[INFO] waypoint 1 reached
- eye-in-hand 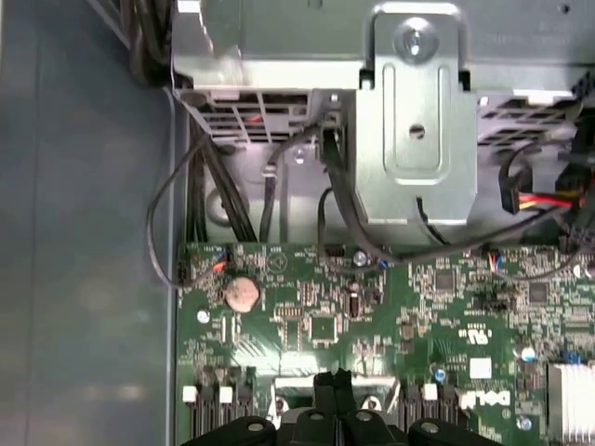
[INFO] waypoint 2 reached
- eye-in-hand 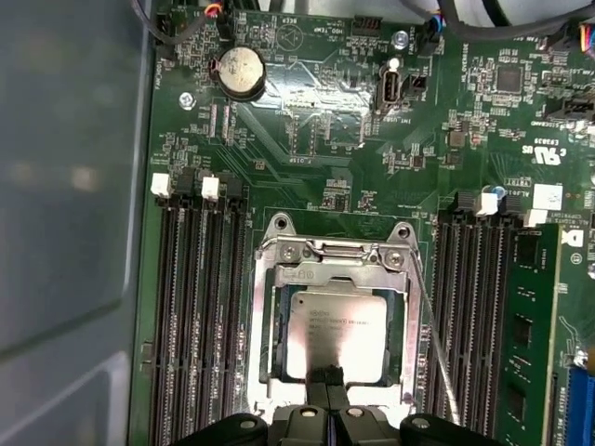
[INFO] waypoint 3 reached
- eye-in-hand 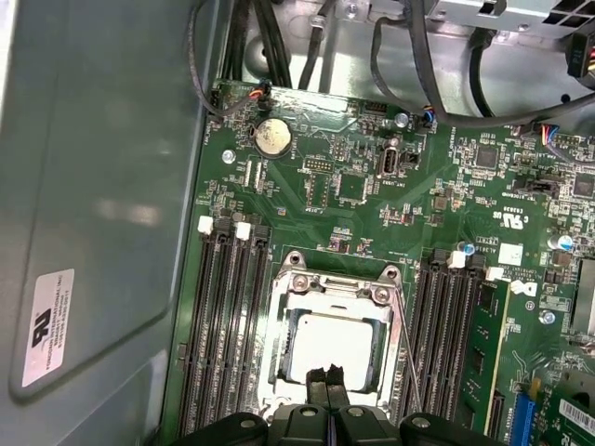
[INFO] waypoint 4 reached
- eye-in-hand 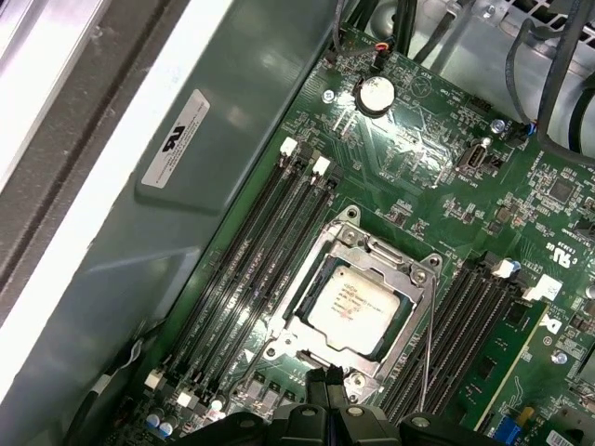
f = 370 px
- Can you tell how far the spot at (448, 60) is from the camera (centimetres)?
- Approximately 22.9 cm.
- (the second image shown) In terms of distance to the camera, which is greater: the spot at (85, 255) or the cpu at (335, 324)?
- The cpu at (335, 324).
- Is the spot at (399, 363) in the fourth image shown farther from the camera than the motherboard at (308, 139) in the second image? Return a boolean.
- True
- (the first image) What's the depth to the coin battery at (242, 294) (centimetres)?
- Approximately 21.6 cm.
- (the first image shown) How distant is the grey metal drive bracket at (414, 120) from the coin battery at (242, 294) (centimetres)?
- Approximately 13.4 cm.
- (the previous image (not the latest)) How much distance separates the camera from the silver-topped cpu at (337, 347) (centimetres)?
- Approximately 20.3 cm.
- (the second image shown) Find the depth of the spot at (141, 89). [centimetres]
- Approximately 16.0 cm.
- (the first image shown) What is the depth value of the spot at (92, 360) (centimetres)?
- Approximately 13.6 cm.
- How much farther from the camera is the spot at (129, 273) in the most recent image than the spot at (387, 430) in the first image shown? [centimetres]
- 3.0 cm.
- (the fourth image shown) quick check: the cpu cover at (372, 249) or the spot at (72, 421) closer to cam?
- The spot at (72, 421).
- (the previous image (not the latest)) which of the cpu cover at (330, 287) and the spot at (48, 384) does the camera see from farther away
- The cpu cover at (330, 287).
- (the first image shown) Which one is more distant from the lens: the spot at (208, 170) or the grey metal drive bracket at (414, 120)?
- The spot at (208, 170).
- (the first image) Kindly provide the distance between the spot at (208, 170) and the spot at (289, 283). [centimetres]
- Approximately 9.0 cm.
